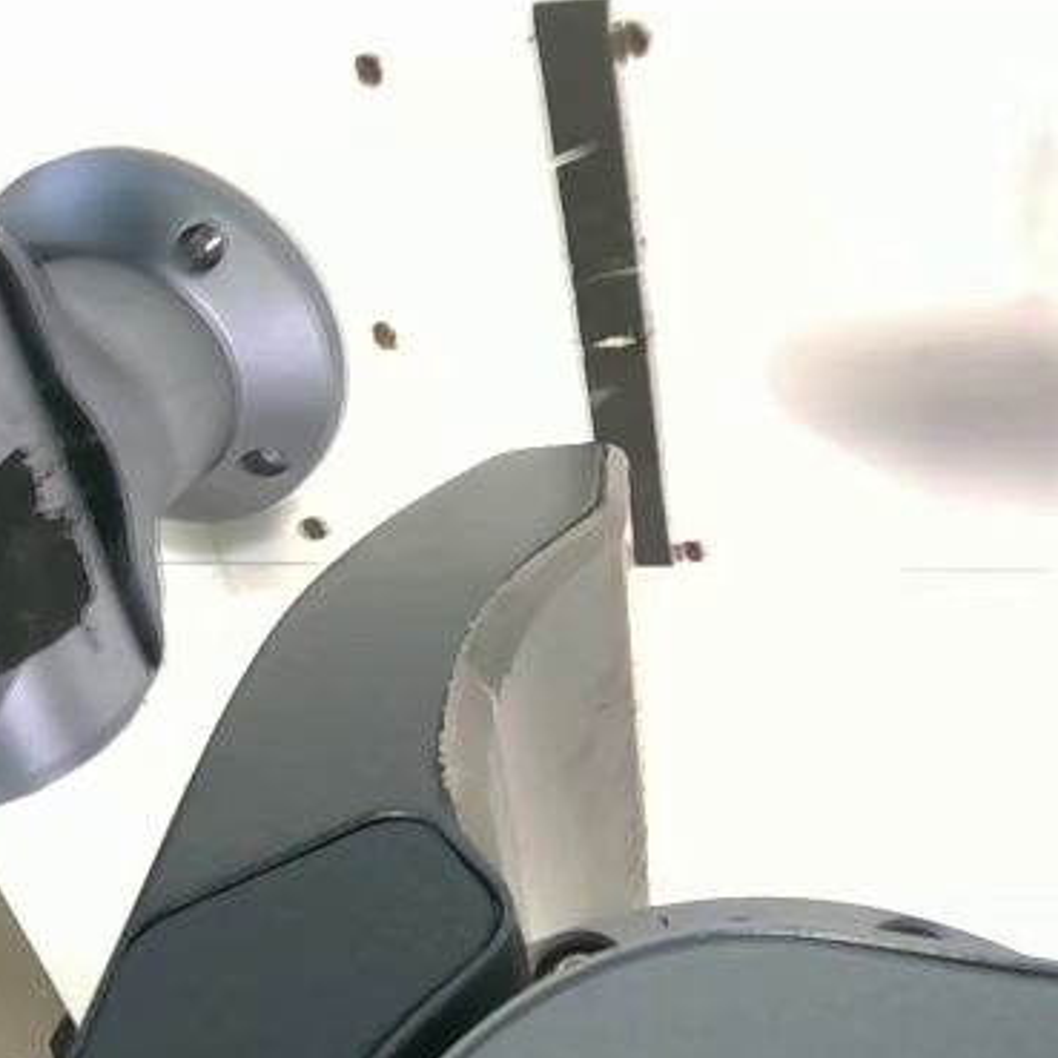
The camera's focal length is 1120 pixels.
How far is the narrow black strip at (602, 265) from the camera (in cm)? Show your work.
Physical span ≈ 14.7 cm
Edges: (570, 2), (640, 563)
Span in pixels = √((640 − 570)² + (563 − 2)²) = 565 px
Distance from the camera = focal length × physical span ÷ span in pixels = 1120 × 14.7 ÷ 565 = 29.1 cm
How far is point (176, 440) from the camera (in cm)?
26.9
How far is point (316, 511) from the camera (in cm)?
33.6
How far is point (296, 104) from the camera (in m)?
0.27
